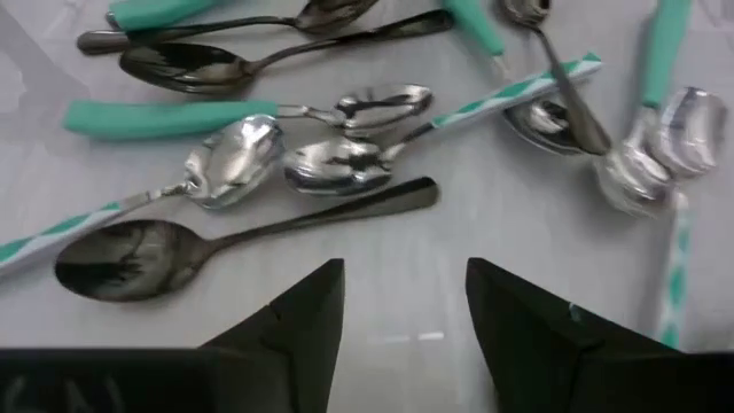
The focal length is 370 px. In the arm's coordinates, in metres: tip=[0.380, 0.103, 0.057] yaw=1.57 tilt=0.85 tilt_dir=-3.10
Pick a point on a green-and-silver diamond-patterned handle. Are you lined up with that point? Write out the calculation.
Green-and-silver diamond-patterned handle: at (525, 90)
Going straight down, the gripper lands at: (399, 313)
Error right in the picture ≈ 0.072 m
Error up in the picture ≈ 0.117 m
Picture right, in the arm's axes = (cos(yaw), sin(yaw)) = (cos(1.57), sin(1.57)) = (0.001, 1.000)
Picture up, in the arm's axes = (-sin(yaw), cos(yaw)) = (-1.000, 0.001)
Move = error right × picture right + error up × picture up = 0.072 × (0.001, 1.000) + 0.117 × (-1.000, 0.001) = (-0.117, 0.072) m
New position = tip + move = (0.380, 0.103) + (-0.117, 0.072) = (0.263, 0.175) m
Length of the move = √((-0.117)² + 0.072²) = 0.137 m
Lined up (within 0.02 m)? 0.137 ≥ 0.02, so no
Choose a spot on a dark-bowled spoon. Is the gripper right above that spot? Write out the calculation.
Dark-bowled spoon: at (133, 262)
Going straight down, the gripper lands at: (399, 313)
Error right in the picture ≈ -0.109 m
Error up in the picture ≈ 0.015 m
Picture right, in the arm's axes = (cos(yaw), sin(yaw)) = (cos(1.57), sin(1.57)) = (0.001, 1.000)
Picture up, in the arm's axes = (-sin(yaw), cos(yaw)) = (-1.000, 0.001)
Move = error right × picture right + error up × picture up = -0.109 × (0.001, 1.000) + 0.015 × (-1.000, 0.001) = (-0.015, -0.109) m
New position = tip + move = (0.380, 0.103) + (-0.015, -0.109) = (0.365, -0.006) m
Length of the move = √((-0.015)² + (-0.109)²) = 0.110 m
Lined up (within 0.02 m)? 0.110 ≥ 0.02, so no
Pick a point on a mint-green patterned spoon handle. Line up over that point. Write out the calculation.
Mint-green patterned spoon handle: at (29, 248)
Going straight down, the gripper lands at: (399, 313)
Error right in the picture ≈ -0.163 m
Error up in the picture ≈ 0.024 m
Picture right, in the arm's axes = (cos(yaw), sin(yaw)) = (cos(1.57), sin(1.57)) = (0.001, 1.000)
Picture up, in the arm's axes = (-sin(yaw), cos(yaw)) = (-1.000, 0.001)
Move = error right × picture right + error up × picture up = -0.163 × (0.001, 1.000) + 0.024 × (-1.000, 0.001) = (-0.024, -0.163) m
New position = tip + move = (0.380, 0.103) + (-0.024, -0.163) = (0.356, -0.060) m
Length of the move = √((-0.024)² + (-0.163)²) = 0.165 m
Lined up to begin with (within 0.02 m)? 0.165 ≥ 0.02, so no
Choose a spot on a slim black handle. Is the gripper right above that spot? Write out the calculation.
Slim black handle: at (98, 41)
Going straight down, the gripper lands at: (399, 313)
Error right in the picture ≈ -0.187 m
Error up in the picture ≈ 0.167 m
Picture right, in the arm's axes = (cos(yaw), sin(yaw)) = (cos(1.57), sin(1.57)) = (0.001, 1.000)
Picture up, in the arm's axes = (-sin(yaw), cos(yaw)) = (-1.000, 0.001)
Move = error right × picture right + error up × picture up = -0.187 × (0.001, 1.000) + 0.167 × (-1.000, 0.001) = (-0.167, -0.187) m
New position = tip + move = (0.380, 0.103) + (-0.167, -0.187) = (0.213, -0.084) m
Length of the move = √((-0.167)² + (-0.187)²) = 0.251 m
Lined up (within 0.02 m)? 0.251 ≥ 0.02, so no
